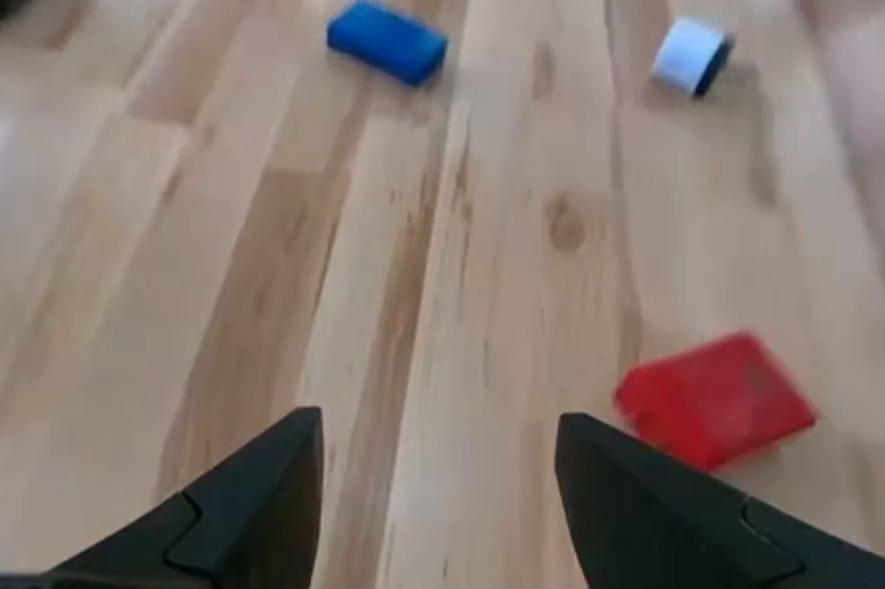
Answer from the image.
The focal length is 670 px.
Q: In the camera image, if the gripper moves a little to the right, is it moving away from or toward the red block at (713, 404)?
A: Toward.
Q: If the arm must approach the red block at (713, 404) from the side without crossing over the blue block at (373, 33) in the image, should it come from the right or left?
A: Right.
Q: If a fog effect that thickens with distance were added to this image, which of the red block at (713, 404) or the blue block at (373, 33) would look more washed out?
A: The blue block.
